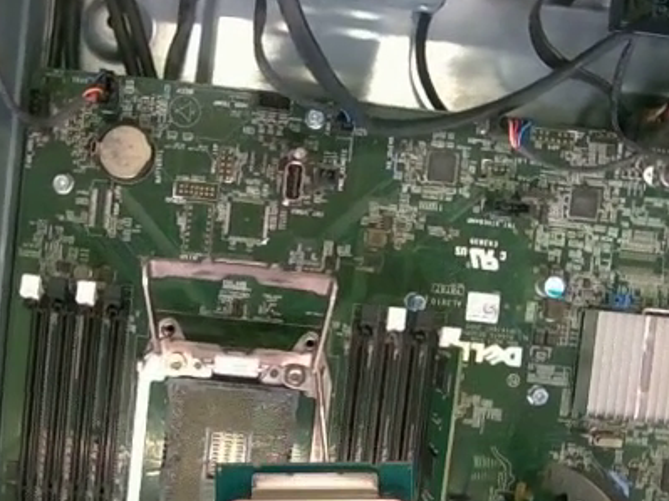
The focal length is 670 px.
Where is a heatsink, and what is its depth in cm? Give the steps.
Location: (639, 359)
Opposite edges: (635, 420), (645, 313)
Span in pixels = √((645 - 635)² + (420 - 313)²) = 107 px
True span ≈ 4.2 cm
Depth = focal length × true span / span in pixels = 670 × 4.2 / 107 = 26.3 cm
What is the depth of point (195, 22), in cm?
27.5
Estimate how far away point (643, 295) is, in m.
0.27
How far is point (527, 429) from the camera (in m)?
0.27
